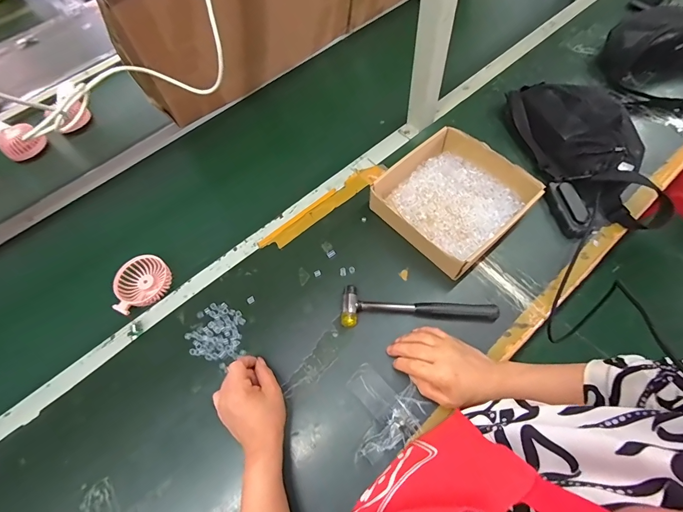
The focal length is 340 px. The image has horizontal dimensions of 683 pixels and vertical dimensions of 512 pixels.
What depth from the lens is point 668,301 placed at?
114.6 centimetres

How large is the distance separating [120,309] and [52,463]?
8.71 inches

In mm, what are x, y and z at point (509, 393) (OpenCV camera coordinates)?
(210, 172, 419)

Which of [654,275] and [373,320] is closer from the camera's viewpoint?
[373,320]

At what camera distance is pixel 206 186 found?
74.1cm

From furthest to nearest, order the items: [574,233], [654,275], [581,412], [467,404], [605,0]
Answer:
1. [654,275]
2. [605,0]
3. [574,233]
4. [467,404]
5. [581,412]

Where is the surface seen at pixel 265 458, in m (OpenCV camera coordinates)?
(-0.091, 0.241, 0.399)

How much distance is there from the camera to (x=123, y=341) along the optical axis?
1.761 feet

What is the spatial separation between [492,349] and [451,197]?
268 mm

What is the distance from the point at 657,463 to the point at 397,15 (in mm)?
1021

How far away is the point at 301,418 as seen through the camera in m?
0.472

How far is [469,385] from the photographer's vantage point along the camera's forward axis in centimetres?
42.5

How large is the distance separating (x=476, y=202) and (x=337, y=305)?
30.8cm

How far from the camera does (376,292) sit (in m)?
0.554

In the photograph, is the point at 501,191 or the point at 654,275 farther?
the point at 654,275

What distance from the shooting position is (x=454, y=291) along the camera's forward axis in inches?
21.54

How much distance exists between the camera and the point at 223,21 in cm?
62.0

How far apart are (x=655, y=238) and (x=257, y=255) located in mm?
1410

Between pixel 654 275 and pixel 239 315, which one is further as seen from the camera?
pixel 654 275

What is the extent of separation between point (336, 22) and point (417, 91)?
35.3cm

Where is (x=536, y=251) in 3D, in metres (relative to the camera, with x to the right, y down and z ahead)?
(0.327, -0.007, 0.562)

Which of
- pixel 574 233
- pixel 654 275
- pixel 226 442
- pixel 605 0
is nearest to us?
pixel 226 442

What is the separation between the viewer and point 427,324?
51.7cm
